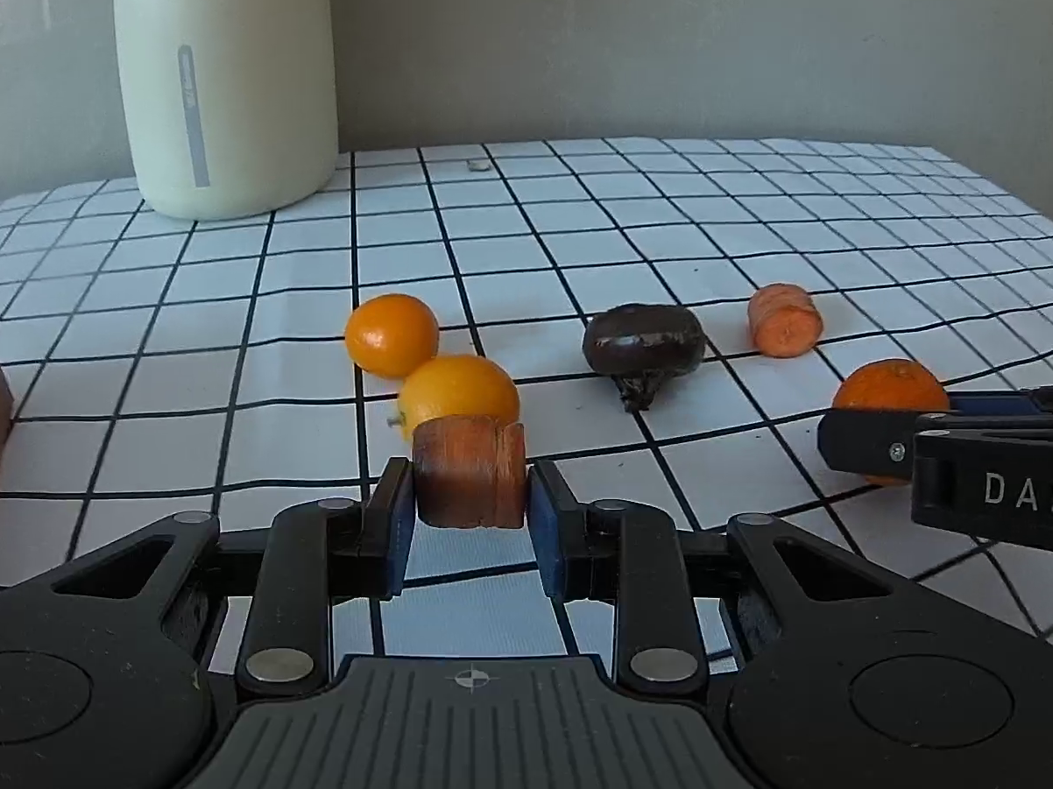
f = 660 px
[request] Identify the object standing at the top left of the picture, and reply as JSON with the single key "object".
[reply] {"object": "cream-coloured rounded container"}
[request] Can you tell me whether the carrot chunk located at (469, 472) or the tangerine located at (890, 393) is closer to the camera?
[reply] The carrot chunk
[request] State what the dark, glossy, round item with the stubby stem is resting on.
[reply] A white cloth with black grid lines
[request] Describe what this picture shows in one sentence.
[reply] A black gripper holds a brownish-orange chunk over a white cloth with a black grid, with several round orange and yellow fruits, a dark round item, an orange chunk and a cream container around it, while part of a second gripper reaches in from the right.
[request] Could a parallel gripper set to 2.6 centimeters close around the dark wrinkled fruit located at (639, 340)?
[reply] No
